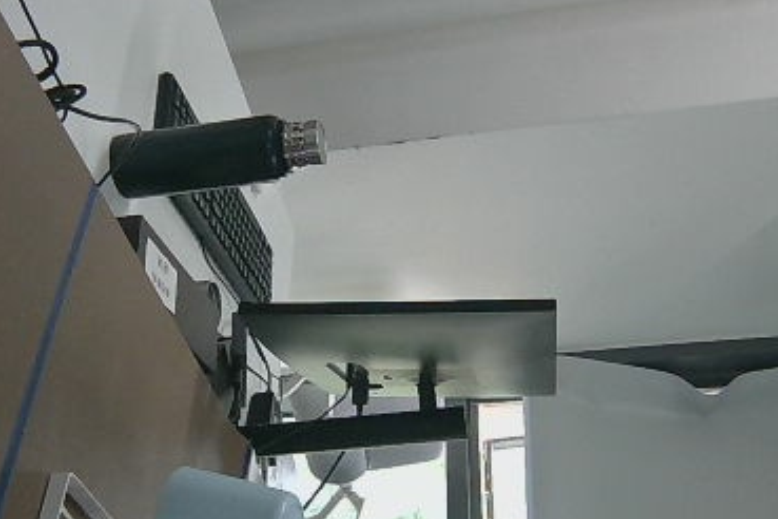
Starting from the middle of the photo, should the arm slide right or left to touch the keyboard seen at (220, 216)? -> left
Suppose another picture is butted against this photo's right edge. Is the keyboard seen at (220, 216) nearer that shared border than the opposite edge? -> no
